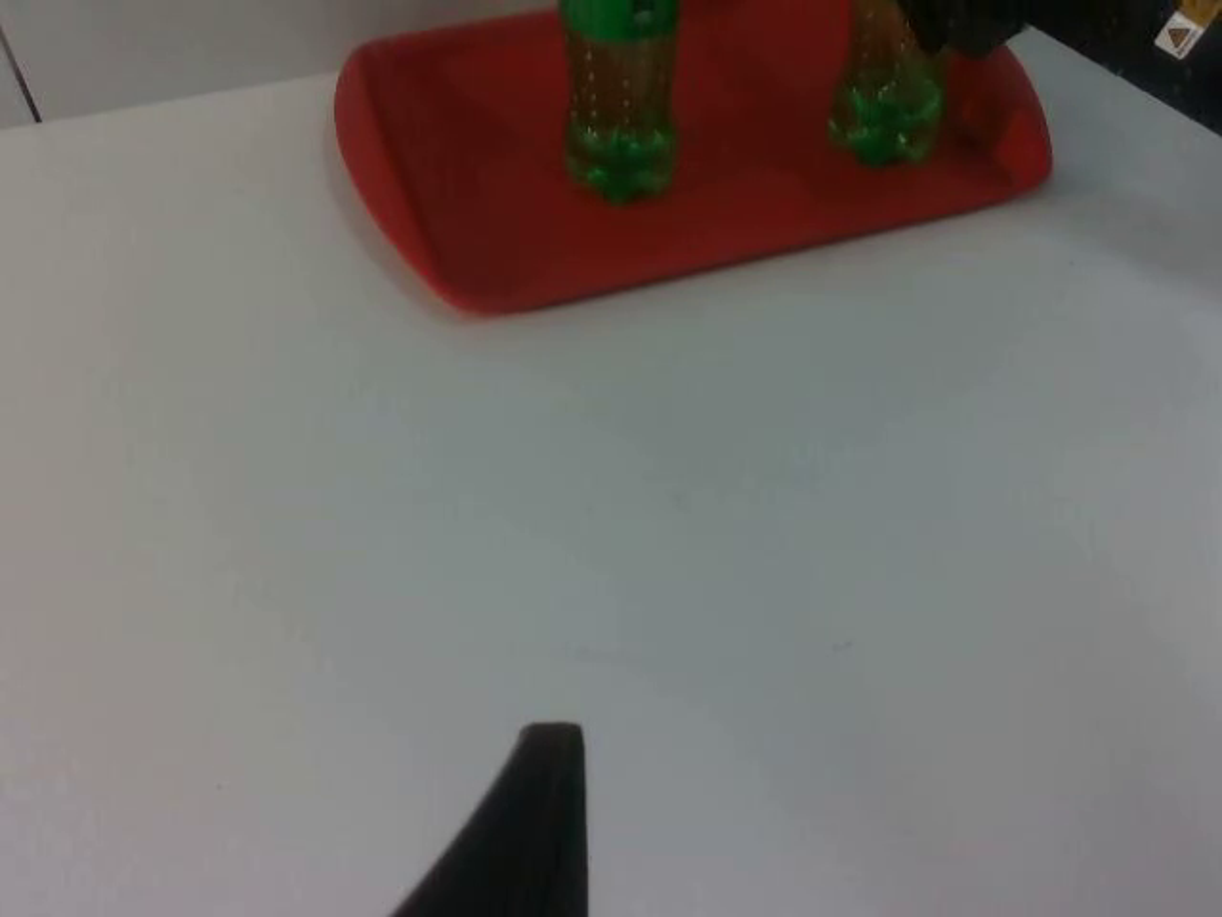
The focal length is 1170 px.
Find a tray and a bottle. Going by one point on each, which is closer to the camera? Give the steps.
Tray: pixel (447, 113), depth ≈ 68.6 cm
Bottle: pixel (617, 39), depth ≈ 56.0 cm
Compare the depths: 56.0 < 68.6
Closer to the camera: bottle
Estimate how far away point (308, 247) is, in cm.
61.5
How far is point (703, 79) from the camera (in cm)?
71.5
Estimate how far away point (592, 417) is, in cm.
54.1
